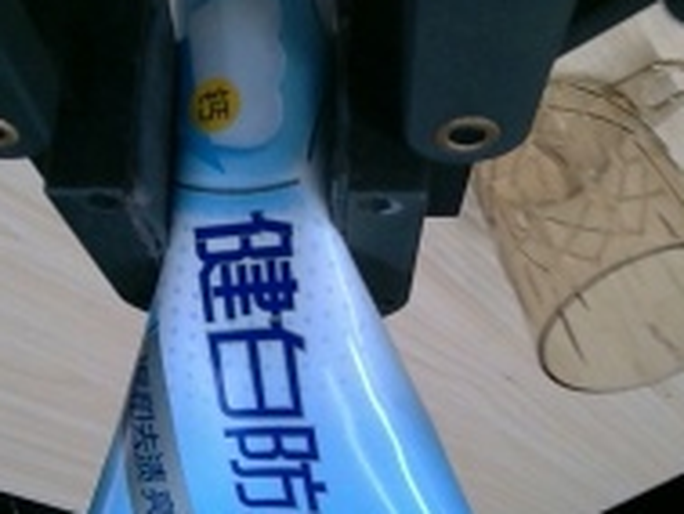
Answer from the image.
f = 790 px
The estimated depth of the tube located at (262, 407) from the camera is 0.09 m.
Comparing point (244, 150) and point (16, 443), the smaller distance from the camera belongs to point (244, 150).
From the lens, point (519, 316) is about 0.42 m away.
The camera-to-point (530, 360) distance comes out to 0.44 m.
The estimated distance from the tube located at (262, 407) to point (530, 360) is 0.38 m.
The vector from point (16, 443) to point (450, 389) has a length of 0.24 m.
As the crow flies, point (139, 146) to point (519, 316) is 0.36 m.
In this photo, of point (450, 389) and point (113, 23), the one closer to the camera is point (113, 23).
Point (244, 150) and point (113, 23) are 0.02 m apart.
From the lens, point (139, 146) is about 0.08 m away.
